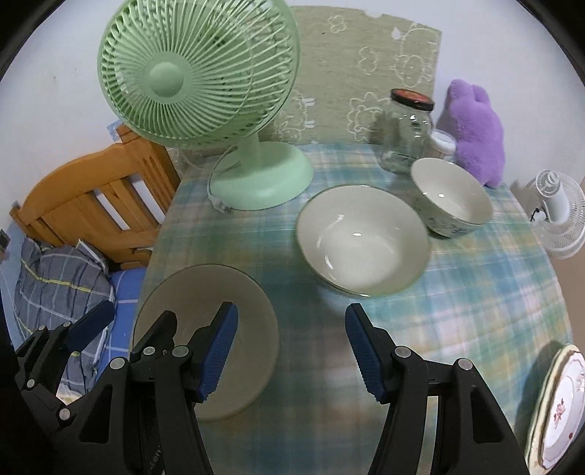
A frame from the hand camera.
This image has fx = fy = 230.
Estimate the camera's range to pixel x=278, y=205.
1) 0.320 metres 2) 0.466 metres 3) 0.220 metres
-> 1
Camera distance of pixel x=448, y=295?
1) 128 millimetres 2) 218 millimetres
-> 2
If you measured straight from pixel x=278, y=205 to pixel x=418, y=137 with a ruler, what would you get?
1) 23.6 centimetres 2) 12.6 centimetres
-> 1
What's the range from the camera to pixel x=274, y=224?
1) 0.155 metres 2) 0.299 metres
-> 2
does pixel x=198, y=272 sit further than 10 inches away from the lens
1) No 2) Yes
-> 1
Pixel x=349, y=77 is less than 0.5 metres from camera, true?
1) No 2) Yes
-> 2
